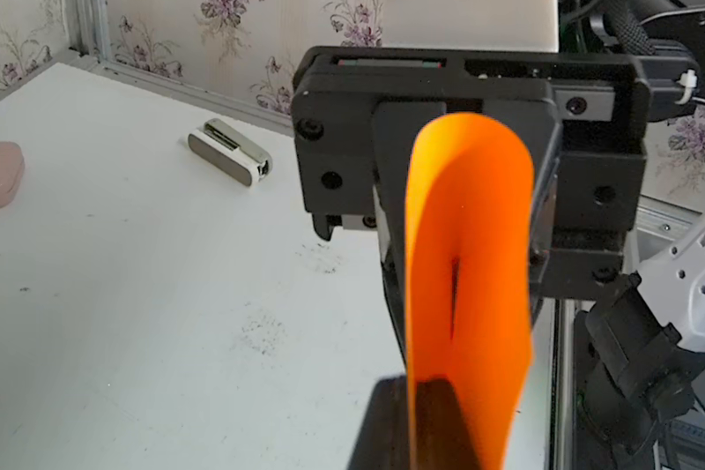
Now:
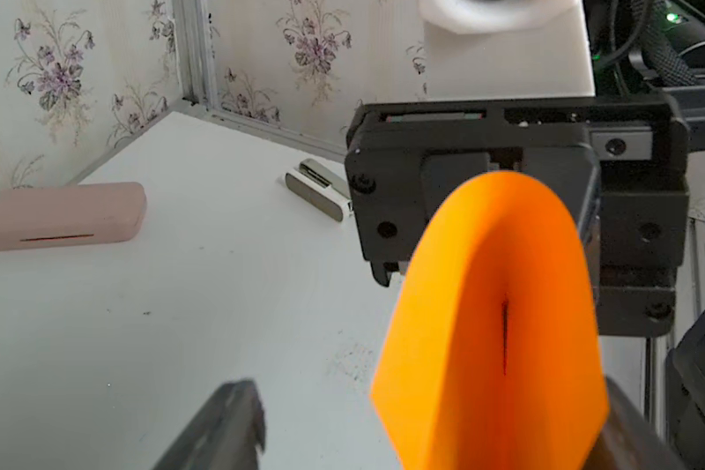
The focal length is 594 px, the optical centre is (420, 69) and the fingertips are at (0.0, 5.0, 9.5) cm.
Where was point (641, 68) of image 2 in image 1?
[601, 34]
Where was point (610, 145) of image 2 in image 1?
[571, 103]
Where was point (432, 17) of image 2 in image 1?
out of view
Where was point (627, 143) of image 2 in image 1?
[588, 103]
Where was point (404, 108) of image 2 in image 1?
[356, 53]
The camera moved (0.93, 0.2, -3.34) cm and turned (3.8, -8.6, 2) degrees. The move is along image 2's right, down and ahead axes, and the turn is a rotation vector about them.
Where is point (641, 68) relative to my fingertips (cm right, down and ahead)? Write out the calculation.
In image 1: (601, 34)
Lens distortion: small
With the camera's turn undone = (601, 34) rotated by (-3.8, 8.6, -2) degrees = (703, 64)
Disparity in x = 703 − 641 = 62 px
Pixels from centre = 703 − 420 = 283 px
Depth = (focal length × move right − pixels from centre × move ahead) / disparity = (594 × 0.93 − 283 × (-3.34)) / 62 = (552.42 − (-945.22)) / 62 = 1497.64 / 62 = 24.2 cm
Right of the camera = (x − centre x) × depth / focal length = (641 − 420) × 24.2 / 594 = 9.0 cm
Down from the camera = (y − centre y) × depth / focal length = (68 − 69) × 24.2 / 594 = 0.0 cm
Offset = (right, down, depth) − fingertips = (9.0, 0.0, 24.2) − (0.0, 5.0, 9.5) = (9.0, -5.0, 14.7) cm
Between the fingers? no
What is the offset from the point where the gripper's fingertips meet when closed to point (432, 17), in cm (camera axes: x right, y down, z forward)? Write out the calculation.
In image 1: out of view, so can't triangulate
Depth ≈ 17.1 cm
Right of the camera = (x − centre x) × depth / focal length = (432 − 420) × 17.1 / 594 = 0.3 cm
Down from the camera = (y − centre y) × depth / focal length = (17 − 69) × 17.1 / 594 = -1.5 cm
Offset = (right, down, depth) − fingertips = (0.3, -1.5, 17.1) − (0.0, 5.0, 9.5) = (0.3, -6.5, 7.6) cm
Between the fingers? no
